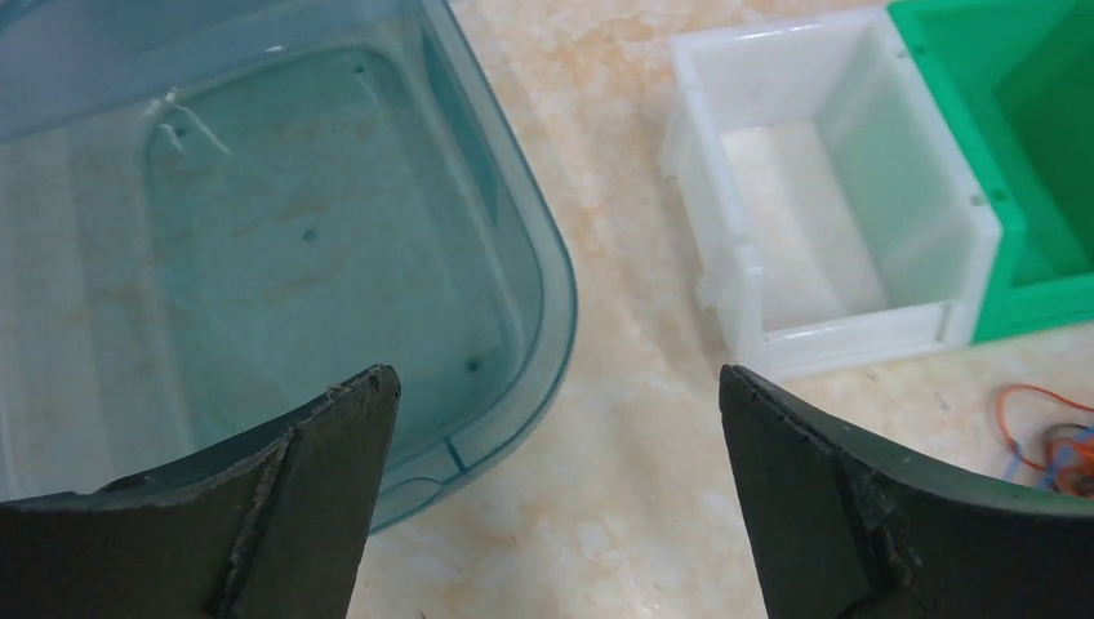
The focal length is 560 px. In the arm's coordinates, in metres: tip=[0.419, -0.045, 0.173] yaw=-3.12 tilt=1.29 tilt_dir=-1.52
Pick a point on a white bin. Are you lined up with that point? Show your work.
White bin: at (845, 225)
Spot straight below the gripper: (580, 467)
Offset right in the image ~ 0.162 m
Offset up in the image ~ 0.142 m
Image right, in the arm's axes = (cos(yaw), sin(yaw)) = (cos(-3.12), sin(-3.12)) = (-1.000, -0.022)
Image up, in the arm's axes = (-sin(yaw), cos(yaw)) = (0.022, -1.000)
Move = offset right * image right + offset up * image up = 0.162 * (-1.000, -0.022) + 0.142 * (0.022, -1.000) = (-0.159, -0.146) m
New position = tip + move = (0.419, -0.045) + (-0.159, -0.146) = (0.260, -0.191) m
Distance to move = sqrt((-0.159)**2 + (-0.146)**2) = 0.216 m
Lined up (within 0.02 m)? 0.216 >= 0.02, so no
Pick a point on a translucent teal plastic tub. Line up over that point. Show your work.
Translucent teal plastic tub: at (279, 226)
Spot straight below the gripper: (580, 467)
Offset right in the image ~ -0.187 m
Offset up in the image ~ 0.146 m
Image right, in the arm's axes = (cos(yaw), sin(yaw)) = (cos(-3.12), sin(-3.12)) = (-1.000, -0.022)
Image up, in the arm's axes = (-sin(yaw), cos(yaw)) = (0.022, -1.000)
Move = offset right * image right + offset up * image up = -0.187 * (-1.000, -0.022) + 0.146 * (0.022, -1.000) = (0.190, -0.142) m
New position = tip + move = (0.419, -0.045) + (0.190, -0.142) = (0.609, -0.187) m
Distance to move = sqrt(0.190**2 + (-0.142)**2) = 0.237 m
Lined up already (within 0.02 m)? 0.237 >= 0.02, so no
